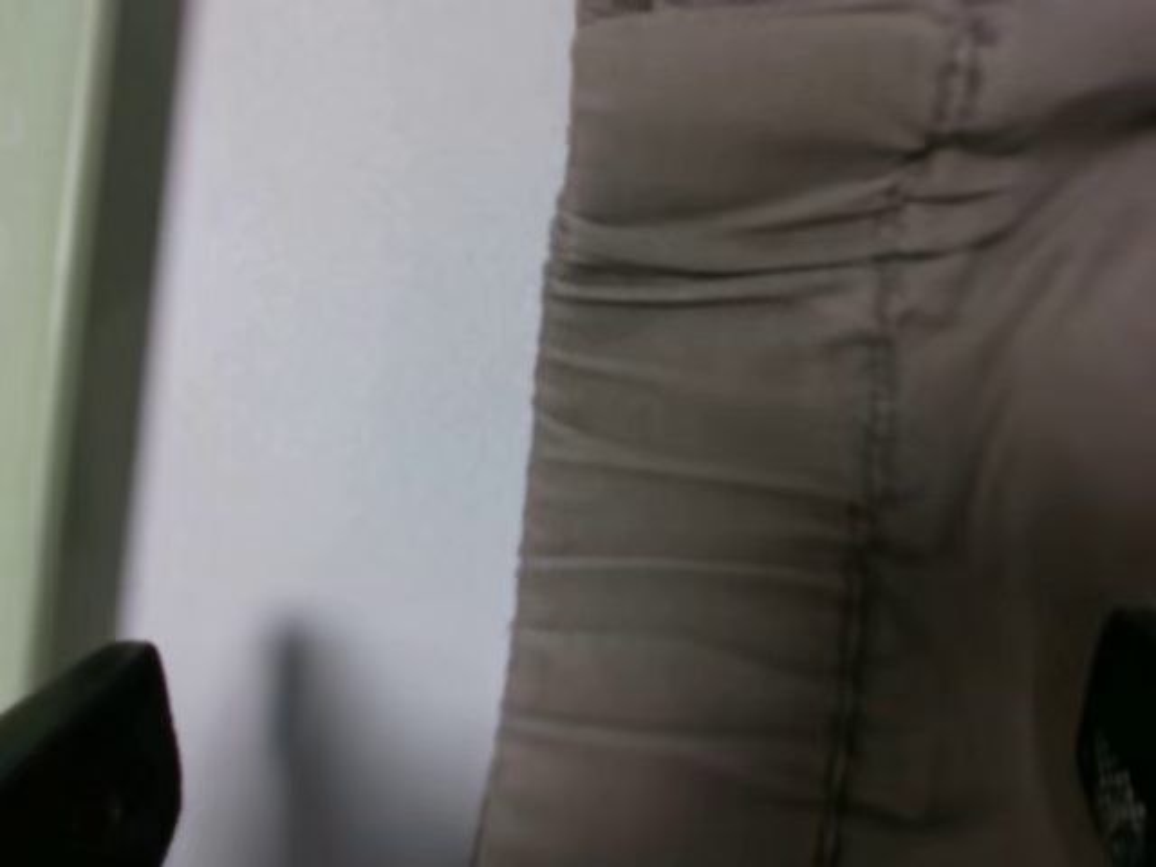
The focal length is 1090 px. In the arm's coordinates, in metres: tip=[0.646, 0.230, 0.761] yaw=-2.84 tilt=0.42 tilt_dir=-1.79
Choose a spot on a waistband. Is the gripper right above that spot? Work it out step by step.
Waistband: at (721, 452)
Spot straight below the gripper: (617, 707)
Gap right in the picture ≈ 0.012 m
Gap up in the picture ≈ 0.029 m
Picture right, in the arm's axes = (cos(yaw), sin(yaw)) = (cos(-2.84), sin(-2.84)) = (-0.955, -0.297)
Picture up, in the arm's axes = (-sin(yaw), cos(yaw)) = (0.297, -0.955)
Move = gap right · picture right + gap up · picture up = 0.012 · (-0.955, -0.297) + 0.029 · (0.297, -0.955) = (-0.003, -0.031) m
Target = tip + move = (0.646, 0.230) + (-0.003, -0.031) = (0.643, 0.199) m
Length of the move = √((-0.003)² + (-0.031)²) = 0.031 m
Lined up (within 0.02 m)? 0.031 ≥ 0.02, so no
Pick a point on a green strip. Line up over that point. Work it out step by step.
Green strip: at (38, 271)
Spot straight below the gripper: (617, 707)
Gap right in the picture ≈ -0.066 m
Gap up in the picture ≈ 0.051 m
Picture right, in the arm's axes = (cos(yaw), sin(yaw)) = (cos(-2.84), sin(-2.84)) = (-0.955, -0.297)
Picture up, in the arm's axes = (-sin(yaw), cos(yaw)) = (0.297, -0.955)
Move = gap right · picture right + gap up · picture up = -0.066 · (-0.955, -0.297) + 0.051 · (0.297, -0.955) = (0.078, -0.029) m
Target = tip + move = (0.646, 0.230) + (0.078, -0.029) = (0.724, 0.201) m
Length of the move = √(0.078² + (-0.029)²) = 0.083 m
Lined up to begin with (within 0.02 m)? 0.083 ≥ 0.02, so no
